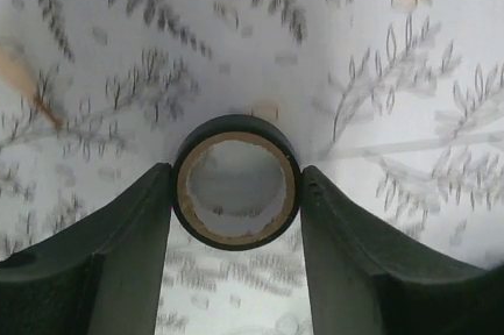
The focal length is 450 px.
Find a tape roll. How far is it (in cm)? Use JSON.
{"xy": [236, 170], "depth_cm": 15.3}
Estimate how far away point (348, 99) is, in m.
0.147
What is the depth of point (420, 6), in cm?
13.9
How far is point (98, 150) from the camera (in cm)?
15.0
